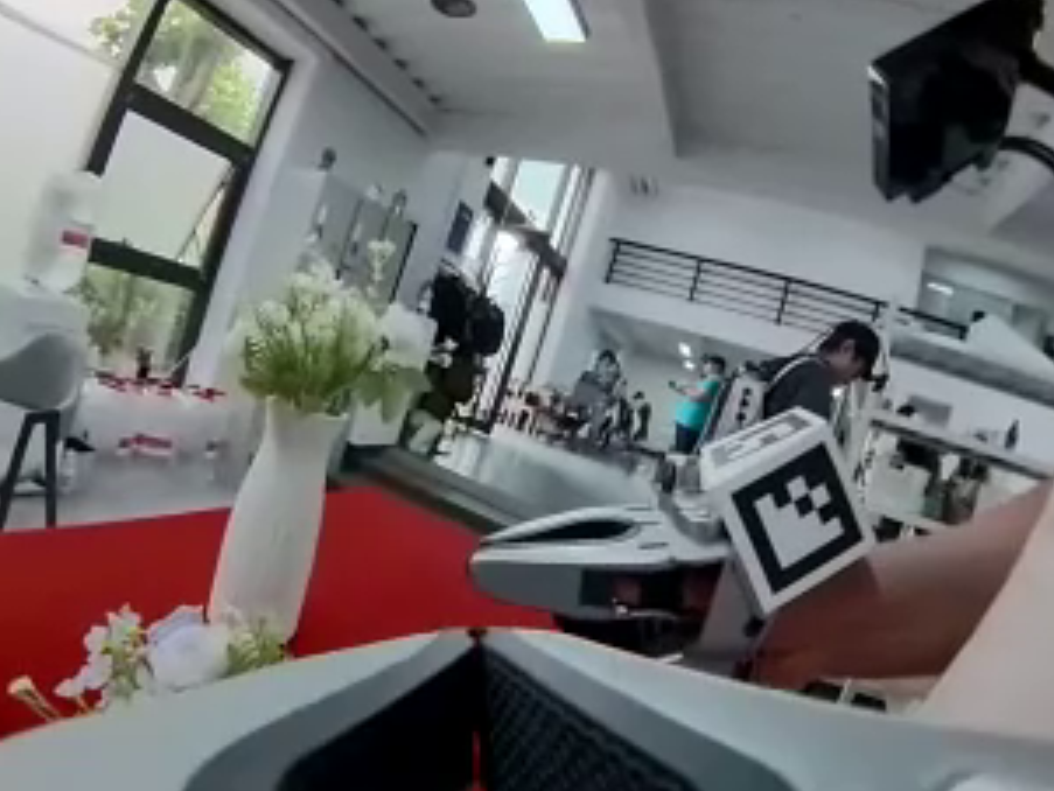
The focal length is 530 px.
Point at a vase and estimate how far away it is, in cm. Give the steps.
Pixel: (271, 533)
Opposite edges: (235, 506), (320, 528)
Size in pixels = sqrt((320 - 235)**2 + (528 - 506)**2) = 88 px
Real size ~ 8.2 cm
Distance = focal length * real size / size in pixels = 530 * 8.2 / 88 = 49.4 cm
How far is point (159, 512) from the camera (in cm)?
219.9
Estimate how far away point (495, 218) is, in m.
4.54
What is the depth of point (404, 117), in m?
3.66
